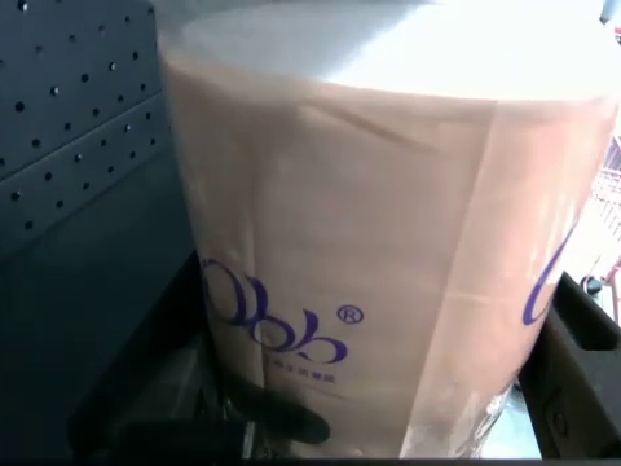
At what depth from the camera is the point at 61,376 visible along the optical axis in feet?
0.774

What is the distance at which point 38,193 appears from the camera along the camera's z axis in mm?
303

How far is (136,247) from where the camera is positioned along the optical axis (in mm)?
315

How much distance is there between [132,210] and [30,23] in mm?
137

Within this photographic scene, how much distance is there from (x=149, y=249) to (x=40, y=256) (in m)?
0.069

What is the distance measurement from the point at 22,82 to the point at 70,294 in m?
0.135

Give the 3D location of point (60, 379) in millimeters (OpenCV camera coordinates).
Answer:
(-135, 79, 235)

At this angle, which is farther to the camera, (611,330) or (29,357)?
(29,357)

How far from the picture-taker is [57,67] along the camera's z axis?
29.1 cm

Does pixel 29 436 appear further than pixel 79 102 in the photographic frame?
No

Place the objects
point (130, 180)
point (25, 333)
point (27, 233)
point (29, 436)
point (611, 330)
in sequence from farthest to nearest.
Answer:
point (130, 180), point (27, 233), point (25, 333), point (29, 436), point (611, 330)

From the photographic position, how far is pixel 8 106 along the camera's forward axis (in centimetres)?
26.7

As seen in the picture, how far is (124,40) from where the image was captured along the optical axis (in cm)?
34.1

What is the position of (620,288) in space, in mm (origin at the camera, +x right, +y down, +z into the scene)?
(999, 177, 1307)

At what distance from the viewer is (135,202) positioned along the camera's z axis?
13.84 inches

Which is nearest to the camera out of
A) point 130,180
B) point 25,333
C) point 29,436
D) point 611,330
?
point 611,330

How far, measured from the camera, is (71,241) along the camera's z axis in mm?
312

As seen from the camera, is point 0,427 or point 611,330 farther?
point 0,427

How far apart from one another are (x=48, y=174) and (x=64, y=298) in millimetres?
94

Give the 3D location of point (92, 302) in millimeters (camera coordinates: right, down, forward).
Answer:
(-137, 44, 275)

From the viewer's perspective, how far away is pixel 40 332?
0.256 m

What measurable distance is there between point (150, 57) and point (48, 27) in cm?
10.0

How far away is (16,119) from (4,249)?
86 mm
